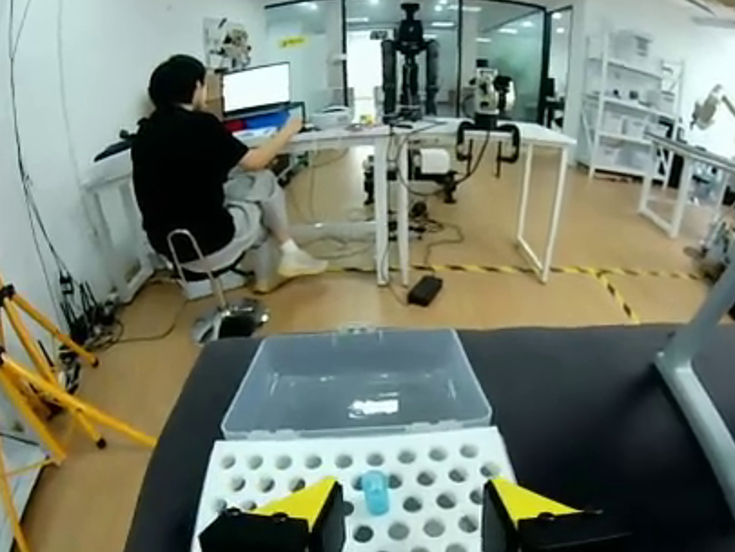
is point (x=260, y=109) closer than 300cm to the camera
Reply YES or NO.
YES

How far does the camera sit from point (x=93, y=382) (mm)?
That's 1410mm.

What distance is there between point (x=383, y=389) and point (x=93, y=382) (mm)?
Best guess: 1783mm.

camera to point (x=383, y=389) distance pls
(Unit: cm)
I'd estimate 23.8cm.

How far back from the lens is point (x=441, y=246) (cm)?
221.4cm or so.

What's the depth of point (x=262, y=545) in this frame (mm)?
Roughly 76mm.

